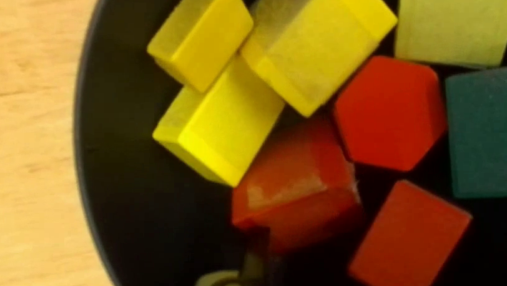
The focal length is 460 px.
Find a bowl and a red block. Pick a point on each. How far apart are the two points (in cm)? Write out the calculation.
Bowl: at (117, 189), depth: about 12.9 cm
Red block: at (410, 245), depth: about 14.4 cm
Difference in the image plane: about 8.8 cm
Depth difference = 14.4 - 12.9 = 1.5 cm
Distance = sqrt(difference in the image plane^2 + depth difference^2) = sqrt(8.8^2 + 1.5^2) = 8.9 cm
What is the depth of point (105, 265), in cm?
12.6
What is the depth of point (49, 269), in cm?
19.5
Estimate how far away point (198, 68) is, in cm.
12.6
